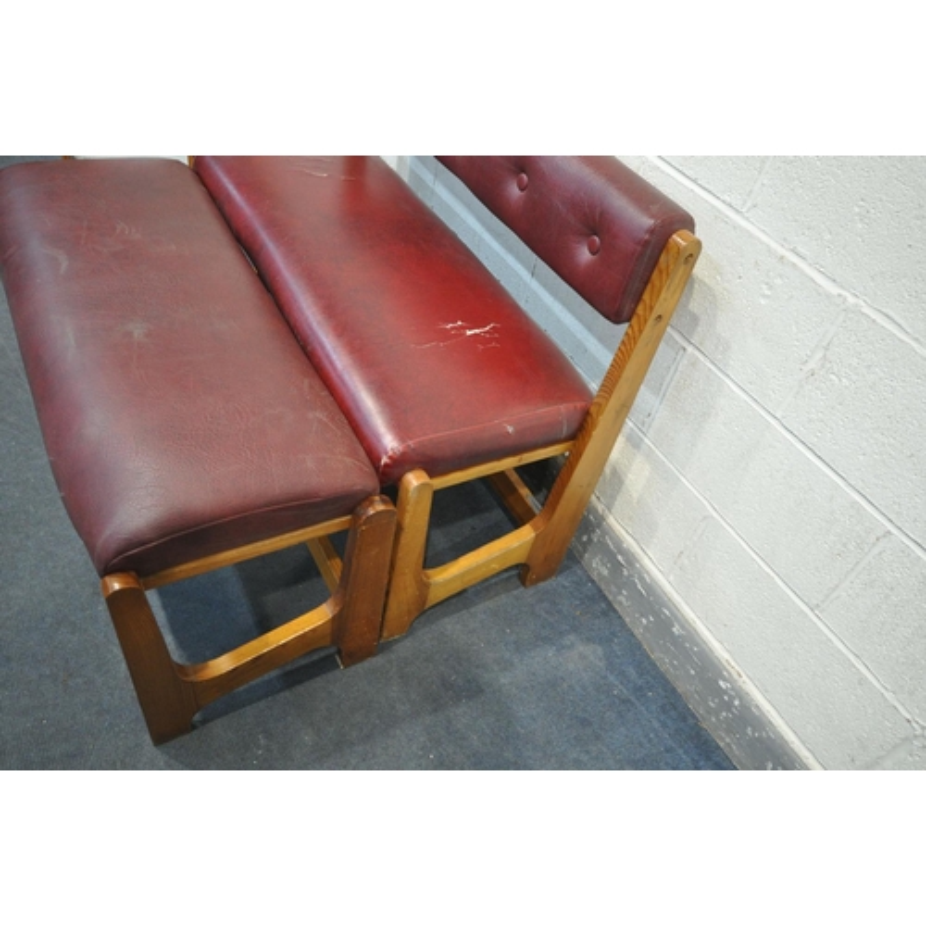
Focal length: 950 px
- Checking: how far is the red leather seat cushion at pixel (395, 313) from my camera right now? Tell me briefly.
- 4.4 feet or so.
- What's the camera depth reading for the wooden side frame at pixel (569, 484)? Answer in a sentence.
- Its depth is about 4.6 feet.
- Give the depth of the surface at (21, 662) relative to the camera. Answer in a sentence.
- It's about 4.5 feet away.
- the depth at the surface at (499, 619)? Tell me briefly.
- About 5.1 feet from the camera.
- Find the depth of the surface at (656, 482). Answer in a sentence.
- It's about 4.8 feet away.
